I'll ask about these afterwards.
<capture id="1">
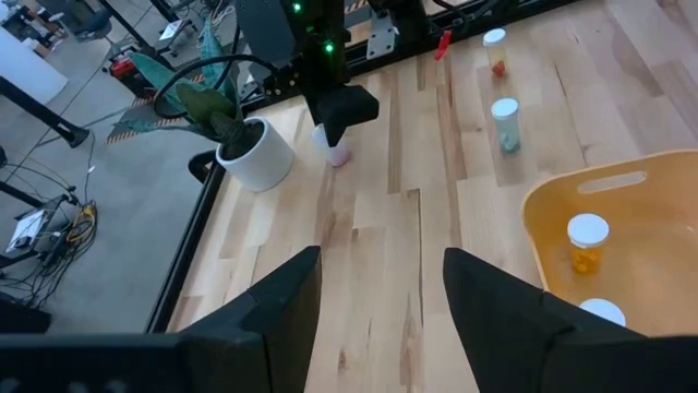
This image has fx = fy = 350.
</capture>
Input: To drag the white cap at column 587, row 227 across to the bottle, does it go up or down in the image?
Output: up
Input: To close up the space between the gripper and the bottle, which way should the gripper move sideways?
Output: right
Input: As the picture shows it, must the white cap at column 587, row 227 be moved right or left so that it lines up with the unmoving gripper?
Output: left
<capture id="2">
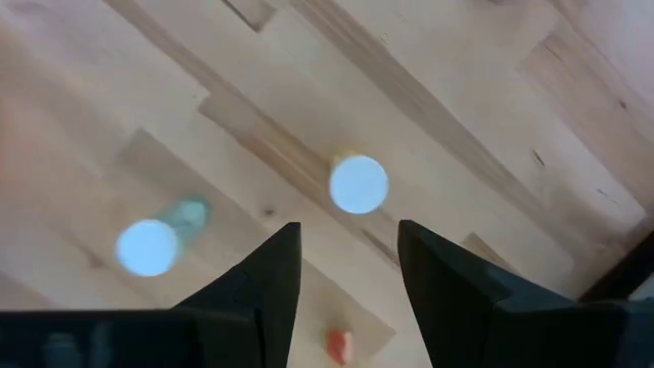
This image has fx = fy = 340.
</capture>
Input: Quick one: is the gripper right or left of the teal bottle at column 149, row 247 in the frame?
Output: right
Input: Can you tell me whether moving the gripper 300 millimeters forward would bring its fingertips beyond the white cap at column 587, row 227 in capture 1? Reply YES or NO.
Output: YES
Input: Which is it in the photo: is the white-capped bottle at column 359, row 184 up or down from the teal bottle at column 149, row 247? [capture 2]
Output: up
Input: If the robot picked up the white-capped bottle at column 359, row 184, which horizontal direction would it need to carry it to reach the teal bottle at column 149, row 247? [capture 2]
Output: left
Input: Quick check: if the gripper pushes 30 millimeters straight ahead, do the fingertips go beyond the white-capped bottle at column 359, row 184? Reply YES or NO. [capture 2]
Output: NO
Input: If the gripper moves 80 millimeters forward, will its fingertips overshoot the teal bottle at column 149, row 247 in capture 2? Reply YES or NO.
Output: YES
